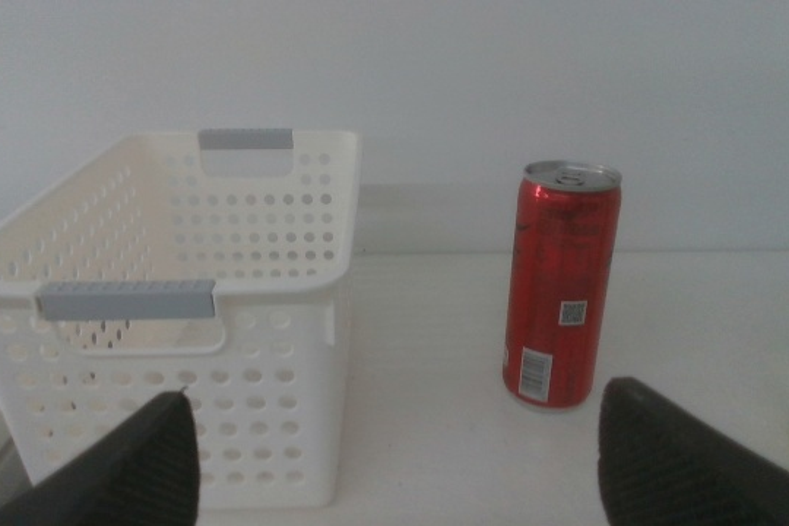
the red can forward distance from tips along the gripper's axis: 0.23 m
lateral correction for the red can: Right
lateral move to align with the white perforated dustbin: Left 0.09 m
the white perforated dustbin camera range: 0.27 m
